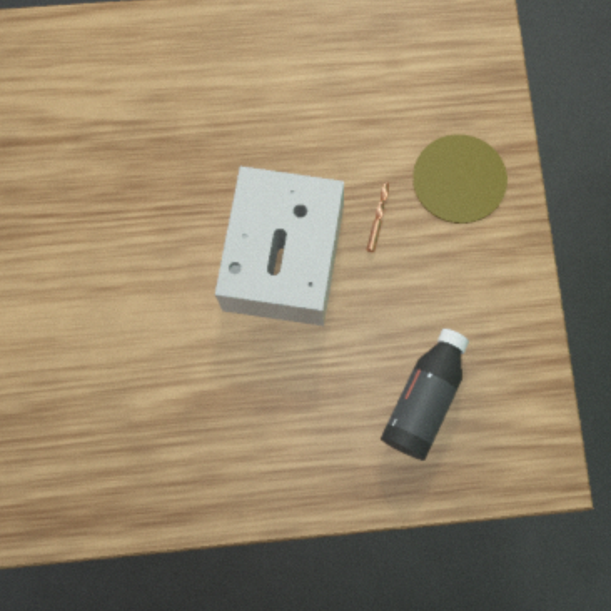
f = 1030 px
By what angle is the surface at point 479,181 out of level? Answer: 0°
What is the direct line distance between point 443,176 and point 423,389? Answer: 0.251 m
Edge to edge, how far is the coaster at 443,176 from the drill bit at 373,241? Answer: 0.027 m
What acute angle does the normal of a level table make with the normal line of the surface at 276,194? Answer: 0°
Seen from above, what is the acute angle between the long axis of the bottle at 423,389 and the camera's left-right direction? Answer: 63°
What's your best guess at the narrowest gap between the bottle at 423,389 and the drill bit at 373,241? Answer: 0.116 m
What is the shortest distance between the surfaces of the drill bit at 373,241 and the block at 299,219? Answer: 0.032 m
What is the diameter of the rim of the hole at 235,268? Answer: 0.013 m
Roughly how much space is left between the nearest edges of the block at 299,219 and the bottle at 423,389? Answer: 0.105 m
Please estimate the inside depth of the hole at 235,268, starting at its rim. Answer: 0.011 m
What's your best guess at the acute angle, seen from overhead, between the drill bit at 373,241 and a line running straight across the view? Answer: 76°
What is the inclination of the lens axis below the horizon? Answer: 75°
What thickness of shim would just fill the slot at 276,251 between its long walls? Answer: 0.014 m
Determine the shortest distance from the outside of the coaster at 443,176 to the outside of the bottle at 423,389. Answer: 0.128 m
